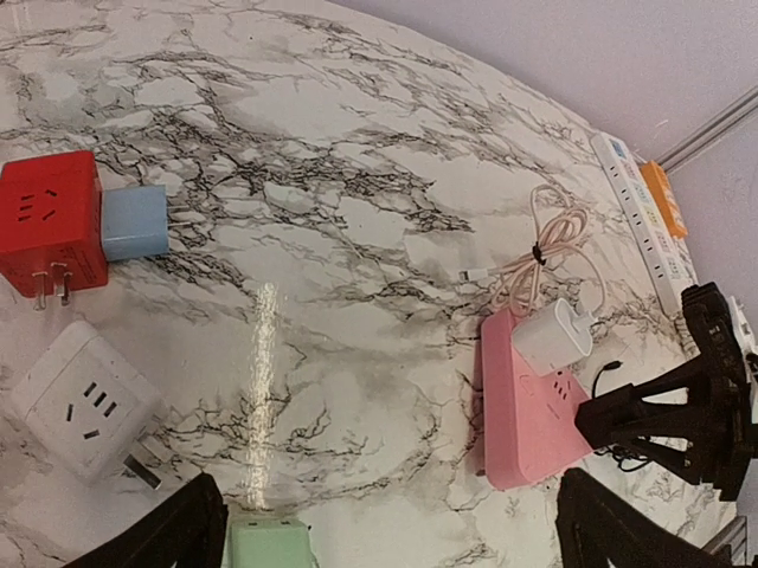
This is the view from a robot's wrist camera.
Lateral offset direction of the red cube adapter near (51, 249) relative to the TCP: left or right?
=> Left
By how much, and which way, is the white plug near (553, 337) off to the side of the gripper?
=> Right by 11 cm
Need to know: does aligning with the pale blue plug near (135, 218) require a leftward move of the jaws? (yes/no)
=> Yes
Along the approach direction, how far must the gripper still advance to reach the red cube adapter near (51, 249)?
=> 8 cm
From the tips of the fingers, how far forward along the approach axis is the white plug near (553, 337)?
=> 15 cm
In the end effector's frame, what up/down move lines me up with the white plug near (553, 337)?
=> Down by 4 cm
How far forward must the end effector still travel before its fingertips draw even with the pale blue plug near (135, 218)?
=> 14 cm
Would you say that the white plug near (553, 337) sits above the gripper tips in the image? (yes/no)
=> Yes
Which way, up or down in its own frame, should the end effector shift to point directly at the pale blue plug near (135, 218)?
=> Up
